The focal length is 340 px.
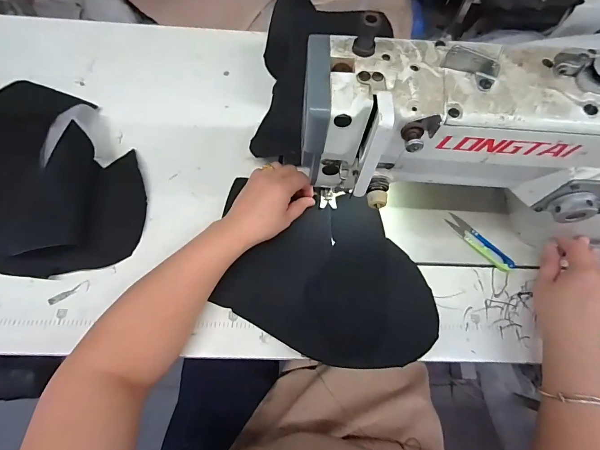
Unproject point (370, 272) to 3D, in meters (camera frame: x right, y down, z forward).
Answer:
(0.088, 0.059, 0.423)

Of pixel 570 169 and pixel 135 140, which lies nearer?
pixel 570 169

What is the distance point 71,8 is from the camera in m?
1.213

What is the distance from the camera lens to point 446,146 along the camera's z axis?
27.8 centimetres

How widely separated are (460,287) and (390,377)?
0.187 meters

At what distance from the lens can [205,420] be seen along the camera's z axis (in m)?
0.476

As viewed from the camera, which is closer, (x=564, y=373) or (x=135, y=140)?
(x=564, y=373)

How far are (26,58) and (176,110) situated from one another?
26.4 centimetres

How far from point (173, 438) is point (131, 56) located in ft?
1.956

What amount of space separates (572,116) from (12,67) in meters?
0.734

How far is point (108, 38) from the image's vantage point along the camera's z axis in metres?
0.575

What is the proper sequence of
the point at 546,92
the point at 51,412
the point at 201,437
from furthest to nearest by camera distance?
the point at 201,437 → the point at 51,412 → the point at 546,92

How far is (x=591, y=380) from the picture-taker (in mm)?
334

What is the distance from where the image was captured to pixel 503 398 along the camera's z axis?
963mm

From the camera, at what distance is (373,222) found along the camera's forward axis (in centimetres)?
45.7

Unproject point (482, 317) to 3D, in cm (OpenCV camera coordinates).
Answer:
(22.6, 11.4, 41.7)

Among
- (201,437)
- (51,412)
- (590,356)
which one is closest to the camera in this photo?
(51,412)

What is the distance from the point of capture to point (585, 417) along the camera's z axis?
1.067 ft

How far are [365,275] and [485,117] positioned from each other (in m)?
0.230

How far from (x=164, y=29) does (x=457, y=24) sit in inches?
44.43

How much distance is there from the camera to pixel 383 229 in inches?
18.05

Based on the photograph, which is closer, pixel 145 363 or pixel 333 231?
pixel 145 363

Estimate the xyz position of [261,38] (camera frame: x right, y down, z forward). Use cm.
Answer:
(-6.6, -31.8, 57.9)
